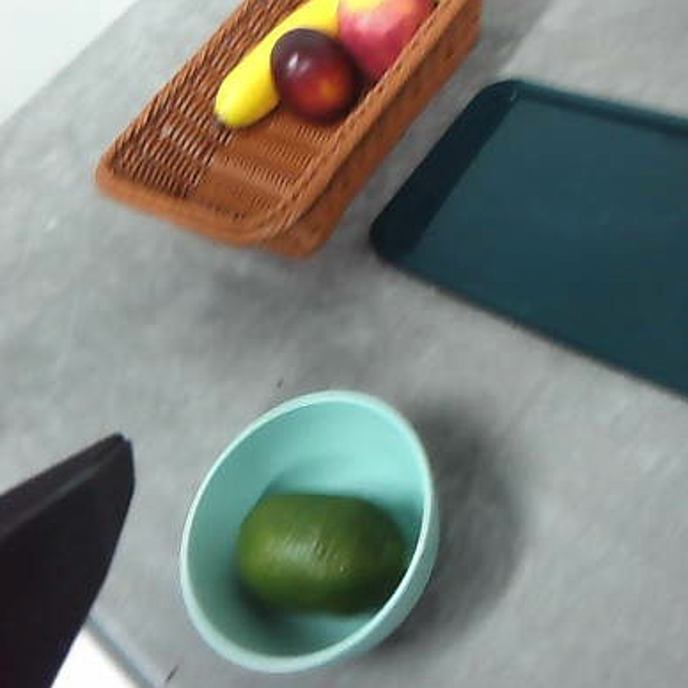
fingertips → the avocado: 242 mm
